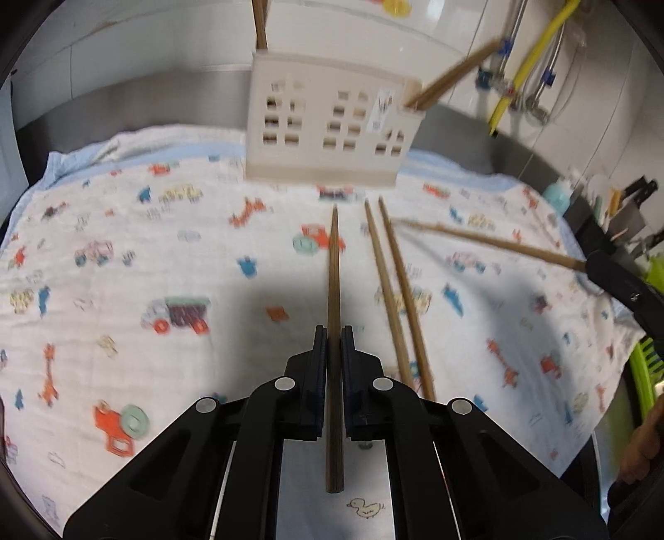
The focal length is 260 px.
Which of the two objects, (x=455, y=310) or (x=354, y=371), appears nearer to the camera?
(x=354, y=371)

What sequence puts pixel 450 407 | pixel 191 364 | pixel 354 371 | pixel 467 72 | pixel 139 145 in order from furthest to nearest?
pixel 139 145 > pixel 467 72 > pixel 191 364 > pixel 354 371 > pixel 450 407

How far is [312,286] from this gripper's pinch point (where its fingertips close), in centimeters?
6.6

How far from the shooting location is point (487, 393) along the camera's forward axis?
6.25 inches

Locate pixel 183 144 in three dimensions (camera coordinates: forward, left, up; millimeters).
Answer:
(272, 205, 167)

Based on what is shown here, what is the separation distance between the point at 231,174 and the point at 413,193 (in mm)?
232

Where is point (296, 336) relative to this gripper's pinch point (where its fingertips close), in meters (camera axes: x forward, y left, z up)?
(0.032, 0.025, -0.010)

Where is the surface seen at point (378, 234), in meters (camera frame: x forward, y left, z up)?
(0.246, -0.043, 0.034)

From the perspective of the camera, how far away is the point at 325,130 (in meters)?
0.230

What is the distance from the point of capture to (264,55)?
0.508 feet

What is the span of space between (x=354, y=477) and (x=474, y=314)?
6.80 inches

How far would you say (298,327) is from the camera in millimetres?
167

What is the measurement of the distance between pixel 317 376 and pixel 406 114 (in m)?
0.266

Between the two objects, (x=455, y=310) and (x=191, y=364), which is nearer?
(x=191, y=364)

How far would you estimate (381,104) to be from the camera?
216 millimetres

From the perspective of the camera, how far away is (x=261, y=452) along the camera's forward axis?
5.0 centimetres

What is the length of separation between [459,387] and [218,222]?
0.241 m

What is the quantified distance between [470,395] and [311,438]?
14.9 cm

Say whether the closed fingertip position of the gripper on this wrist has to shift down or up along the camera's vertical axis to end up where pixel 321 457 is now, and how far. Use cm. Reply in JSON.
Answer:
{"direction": "down", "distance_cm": 7.2}

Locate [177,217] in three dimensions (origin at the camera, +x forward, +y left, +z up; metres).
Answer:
(0.203, 0.147, 0.048)

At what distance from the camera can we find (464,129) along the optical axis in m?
0.388

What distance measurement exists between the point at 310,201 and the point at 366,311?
0.431 feet

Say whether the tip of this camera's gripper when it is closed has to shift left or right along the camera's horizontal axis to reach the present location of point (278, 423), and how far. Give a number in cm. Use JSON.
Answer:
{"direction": "left", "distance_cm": 1.7}

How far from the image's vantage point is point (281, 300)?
17.7cm

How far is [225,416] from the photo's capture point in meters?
0.067

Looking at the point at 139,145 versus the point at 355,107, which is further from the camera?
the point at 139,145

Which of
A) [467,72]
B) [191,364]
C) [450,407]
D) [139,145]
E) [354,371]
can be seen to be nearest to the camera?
[450,407]
